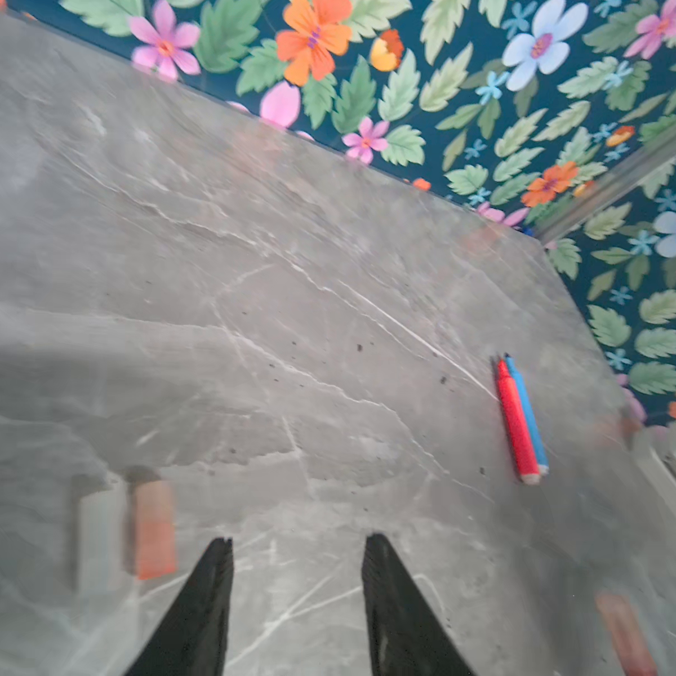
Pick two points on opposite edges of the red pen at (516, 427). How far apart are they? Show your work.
Real size ≈ 11.8 cm
Opposite edges: (499, 360), (532, 484)
Size in the image = √((532 - 499)² + (484 - 360)²) = 128 px
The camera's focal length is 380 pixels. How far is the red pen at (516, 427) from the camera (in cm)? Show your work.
Depth = focal length · real size / size in the image = 380 · 11.8 / 128 = 35.0 cm
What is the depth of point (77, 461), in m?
0.17
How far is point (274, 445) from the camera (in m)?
0.23
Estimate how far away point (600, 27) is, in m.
0.43
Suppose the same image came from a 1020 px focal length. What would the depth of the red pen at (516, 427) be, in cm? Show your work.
Depth = focal length · real size / size in the image = 1020 · 11.8 / 128 = 94.0 cm
